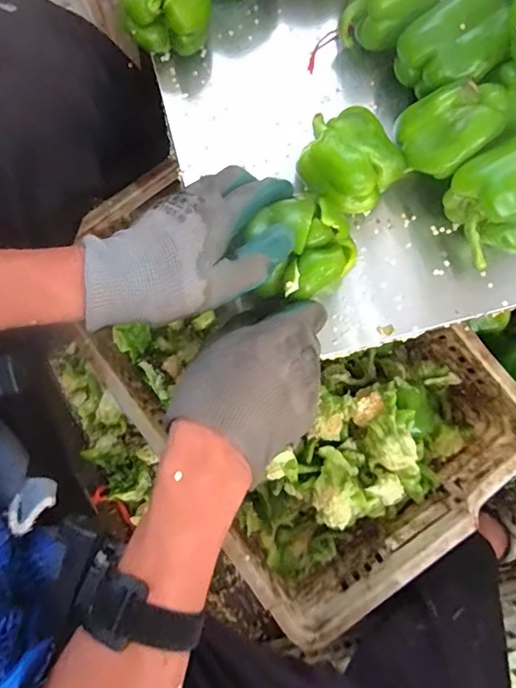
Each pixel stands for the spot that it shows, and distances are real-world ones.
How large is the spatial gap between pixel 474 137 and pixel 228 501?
0.33 m

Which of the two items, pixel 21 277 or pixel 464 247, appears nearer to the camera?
pixel 21 277

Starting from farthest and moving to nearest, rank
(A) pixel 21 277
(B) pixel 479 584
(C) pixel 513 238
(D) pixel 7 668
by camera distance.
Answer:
(B) pixel 479 584, (C) pixel 513 238, (A) pixel 21 277, (D) pixel 7 668

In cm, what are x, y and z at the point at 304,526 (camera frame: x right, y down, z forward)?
(5.3, 21.3, 64.5)

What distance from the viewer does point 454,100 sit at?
0.40 m

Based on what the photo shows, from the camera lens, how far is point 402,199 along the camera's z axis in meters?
0.47

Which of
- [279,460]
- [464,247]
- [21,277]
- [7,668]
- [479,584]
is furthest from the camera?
[479,584]

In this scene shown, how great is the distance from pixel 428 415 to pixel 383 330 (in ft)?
0.72

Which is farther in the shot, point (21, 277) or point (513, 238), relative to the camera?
point (513, 238)

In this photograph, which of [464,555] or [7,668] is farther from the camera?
[464,555]

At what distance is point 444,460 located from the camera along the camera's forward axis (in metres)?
0.68

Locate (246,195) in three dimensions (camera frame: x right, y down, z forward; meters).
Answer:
(-0.009, -0.113, 0.378)

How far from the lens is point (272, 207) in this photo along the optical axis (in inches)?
15.22

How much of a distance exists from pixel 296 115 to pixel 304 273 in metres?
0.18

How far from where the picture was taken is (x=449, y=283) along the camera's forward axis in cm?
46.1

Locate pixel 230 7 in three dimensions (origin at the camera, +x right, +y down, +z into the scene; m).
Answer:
(-0.027, -0.333, 0.471)

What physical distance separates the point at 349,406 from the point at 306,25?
40.5 centimetres

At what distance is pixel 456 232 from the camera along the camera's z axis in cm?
46.5

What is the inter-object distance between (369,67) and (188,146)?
19.6 centimetres

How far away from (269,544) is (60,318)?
0.42 meters

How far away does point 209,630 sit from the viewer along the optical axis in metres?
0.49

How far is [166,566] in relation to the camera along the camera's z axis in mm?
326

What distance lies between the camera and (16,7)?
323 mm
